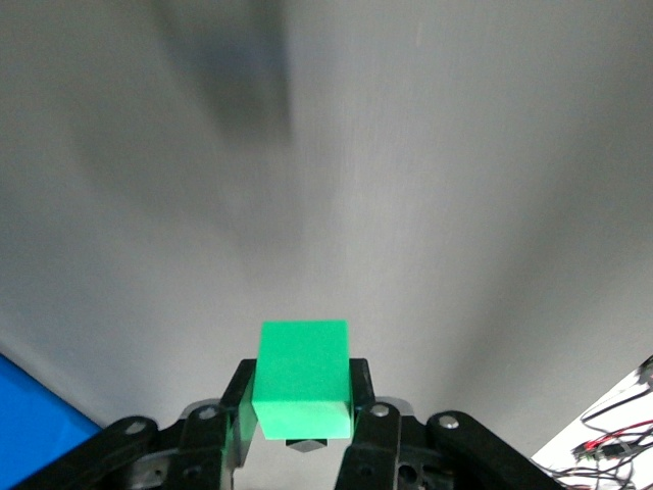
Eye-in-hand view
How wide is the green cube, for grasping purposes in meters? Number only.
0.034
